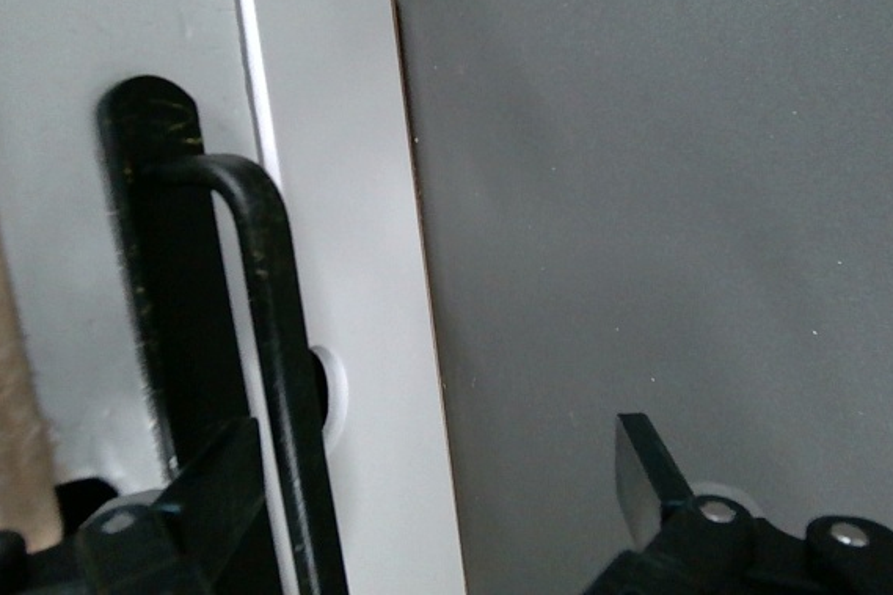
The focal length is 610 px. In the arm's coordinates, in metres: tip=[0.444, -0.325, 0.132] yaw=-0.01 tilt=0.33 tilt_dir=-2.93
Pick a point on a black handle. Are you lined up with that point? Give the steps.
Black handle: at (270, 313)
Going straight down, the gripper lands at: (550, 306)
Error right in the image: about -0.032 m
Error up in the image: about 0.045 m
Image right, in the arm's axes = (cos(yaw), sin(yaw)) = (cos(-0.01), sin(-0.01)) = (1.000, -0.010)
Image up, in the arm's axes = (-sin(yaw), cos(yaw)) = (0.010, 1.000)
Move = error right * image right + error up * image up = -0.032 * (1.000, -0.010) + 0.045 * (0.010, 1.000) = (-0.032, 0.045) m
New position = tip + move = (0.444, -0.325) + (-0.032, 0.045) = (0.412, -0.280) m
Length of the move = sqrt((-0.032)^2 + 0.045^2) = 0.055 m
Lined up (within 0.02 m)? 0.055 >= 0.02, so no
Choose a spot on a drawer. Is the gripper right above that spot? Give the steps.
Drawer: at (341, 234)
Going straight down, the gripper lands at: (550, 306)
Error right in the image: about -0.062 m
Error up in the image: about 0.048 m
Image right, in the arm's axes = (cos(yaw), sin(yaw)) = (cos(-0.01), sin(-0.01)) = (1.000, -0.010)
Image up, in the arm's axes = (-sin(yaw), cos(yaw)) = (0.010, 1.000)
Move = error right * image right + error up * image up = -0.062 * (1.000, -0.010) + 0.048 * (0.010, 1.000) = (-0.062, 0.049) m
New position = tip + move = (0.444, -0.325) + (-0.062, 0.049) = (0.382, -0.276) m
Length of the move = sqrt((-0.062)^2 + 0.049^2) = 0.079 m
Lined up (within 0.02 m)? 0.079 >= 0.02, so no
